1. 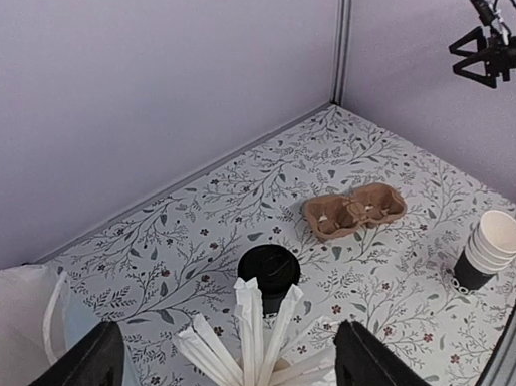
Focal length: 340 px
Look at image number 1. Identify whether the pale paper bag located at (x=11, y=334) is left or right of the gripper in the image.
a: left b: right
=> a
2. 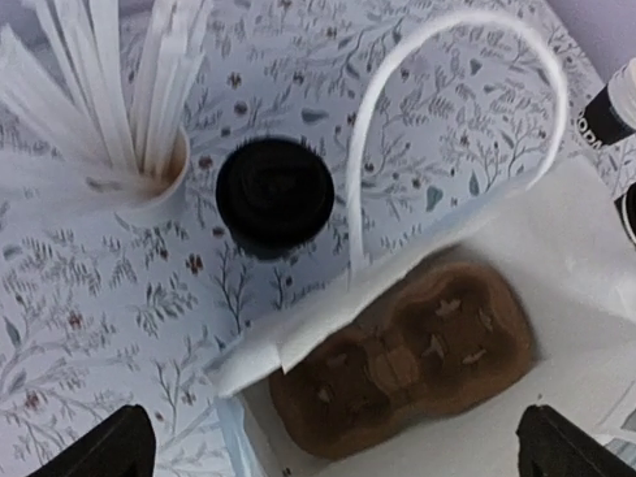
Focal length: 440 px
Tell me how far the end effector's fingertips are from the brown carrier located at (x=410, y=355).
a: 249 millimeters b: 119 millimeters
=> a
